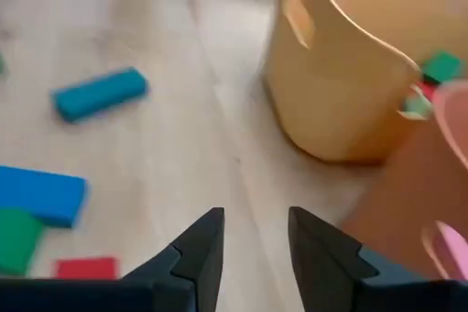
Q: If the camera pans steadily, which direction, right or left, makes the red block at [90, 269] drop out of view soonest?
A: Right
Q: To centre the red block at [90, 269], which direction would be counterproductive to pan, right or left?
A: Right
